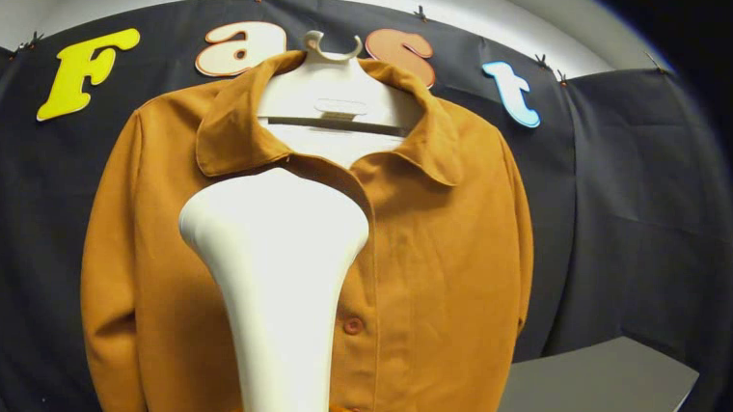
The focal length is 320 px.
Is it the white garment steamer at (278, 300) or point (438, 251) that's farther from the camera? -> point (438, 251)
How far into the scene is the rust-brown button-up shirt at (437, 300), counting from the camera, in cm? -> around 25.3 cm
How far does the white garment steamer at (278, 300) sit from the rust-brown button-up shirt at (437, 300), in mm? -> around 182 mm
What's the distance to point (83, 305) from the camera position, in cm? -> around 16.0 cm
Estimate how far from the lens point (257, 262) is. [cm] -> around 10.9 cm
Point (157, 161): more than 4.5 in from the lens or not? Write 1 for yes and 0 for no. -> 1
